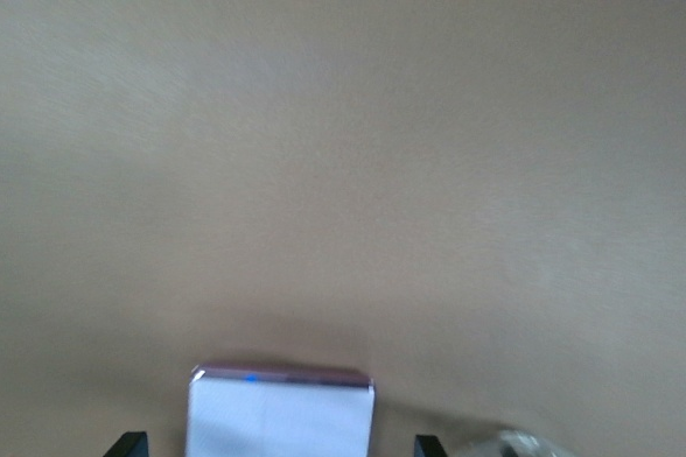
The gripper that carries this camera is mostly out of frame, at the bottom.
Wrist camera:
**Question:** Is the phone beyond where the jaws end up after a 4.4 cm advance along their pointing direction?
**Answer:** no

